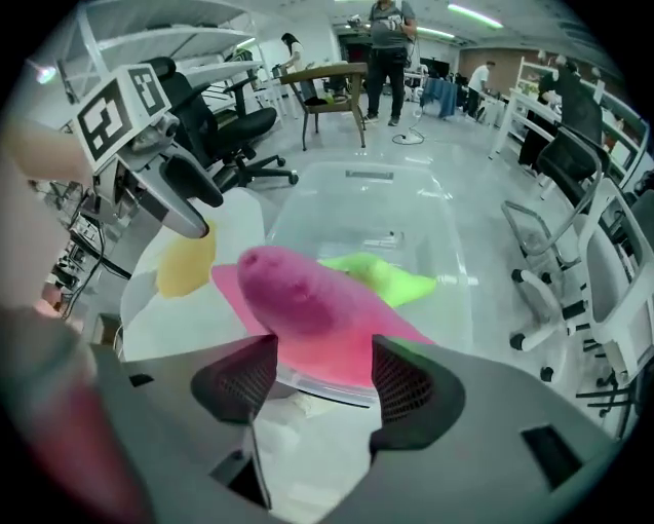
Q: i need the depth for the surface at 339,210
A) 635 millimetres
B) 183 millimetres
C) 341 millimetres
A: A
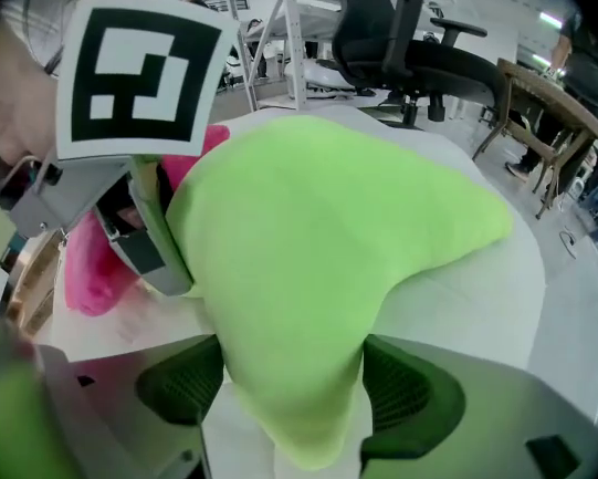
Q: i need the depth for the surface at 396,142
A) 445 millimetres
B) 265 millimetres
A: B
